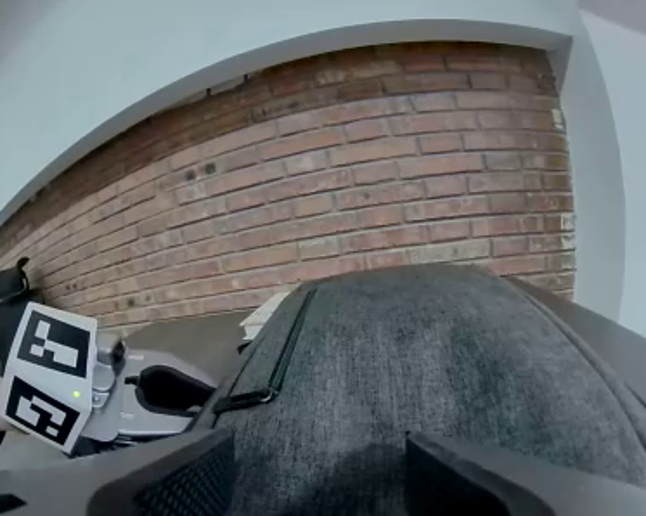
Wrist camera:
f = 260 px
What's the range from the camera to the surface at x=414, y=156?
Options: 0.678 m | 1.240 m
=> 0.678 m
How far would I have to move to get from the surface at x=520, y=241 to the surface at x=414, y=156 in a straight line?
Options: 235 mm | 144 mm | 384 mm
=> 384 mm
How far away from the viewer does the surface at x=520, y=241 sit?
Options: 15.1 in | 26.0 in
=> 26.0 in
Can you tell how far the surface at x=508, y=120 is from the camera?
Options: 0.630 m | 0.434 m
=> 0.630 m
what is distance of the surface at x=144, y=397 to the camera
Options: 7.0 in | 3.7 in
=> 7.0 in
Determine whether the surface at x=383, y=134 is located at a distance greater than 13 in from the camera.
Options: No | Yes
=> Yes
